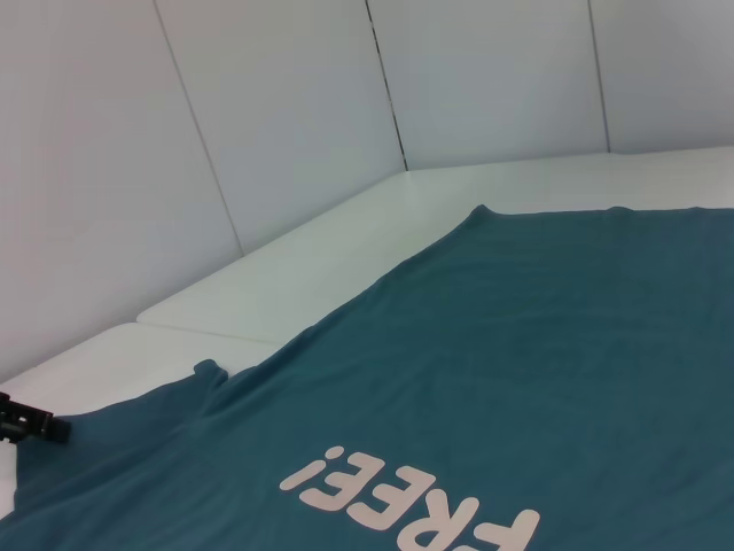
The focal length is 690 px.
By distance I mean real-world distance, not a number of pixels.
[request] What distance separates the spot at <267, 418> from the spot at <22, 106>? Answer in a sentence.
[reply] I'd say 53.3 centimeters.
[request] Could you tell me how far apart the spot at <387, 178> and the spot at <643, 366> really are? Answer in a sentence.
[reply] My estimate is 84.0 centimeters.
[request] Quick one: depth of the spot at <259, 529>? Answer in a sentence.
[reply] I'd estimate 42.5 centimeters.
